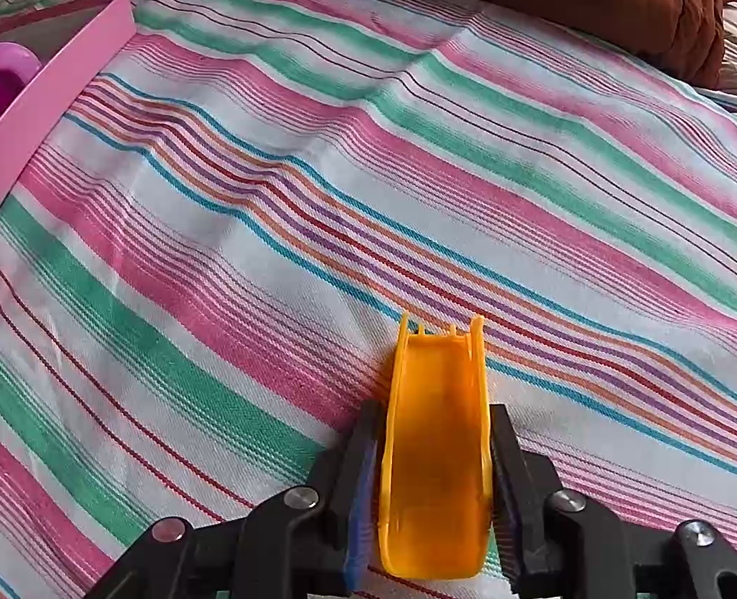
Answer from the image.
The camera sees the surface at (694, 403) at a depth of 0.13 m.
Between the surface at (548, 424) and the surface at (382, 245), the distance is 0.08 m.
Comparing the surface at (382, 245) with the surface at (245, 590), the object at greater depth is the surface at (382, 245).
